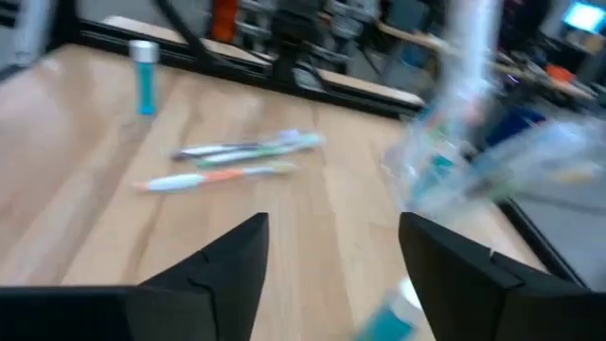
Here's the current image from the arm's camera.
(1) Can you tell how far the surface at (470, 31) is from the camera?
[A] 39.2 centimeters
[B] 18.9 centimeters
[C] 81.3 centimeters
Solution: [A] 39.2 centimeters
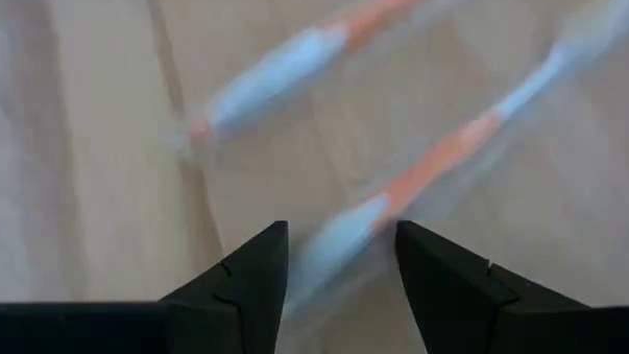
(2) Can you tell how far the surface at (583, 242) is from the camera?
[A] 10.6 centimeters
[B] 21.9 centimeters
Solution: [A] 10.6 centimeters
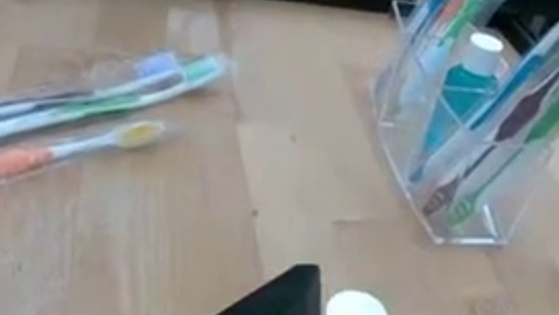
(3) Can you tell how far the surface at (473, 99) is from the camera?
[A] 40.2 centimeters
[B] 19.9 centimeters
Solution: [A] 40.2 centimeters
